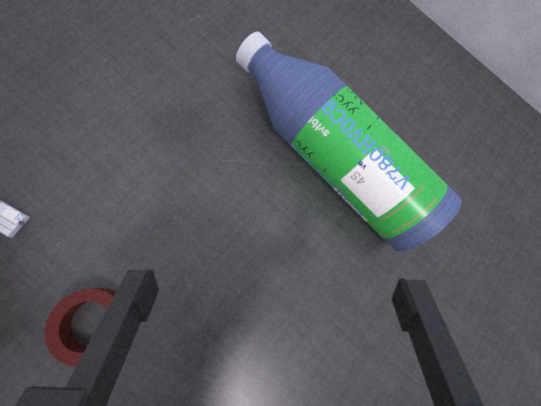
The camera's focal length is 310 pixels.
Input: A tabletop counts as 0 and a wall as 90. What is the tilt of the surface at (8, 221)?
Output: around 0 deg
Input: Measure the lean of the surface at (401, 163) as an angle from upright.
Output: around 89 deg
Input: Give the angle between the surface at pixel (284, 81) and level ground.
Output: around 40 deg
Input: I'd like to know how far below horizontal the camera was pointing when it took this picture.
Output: around 73 deg
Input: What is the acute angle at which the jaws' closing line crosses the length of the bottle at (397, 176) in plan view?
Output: around 42 deg
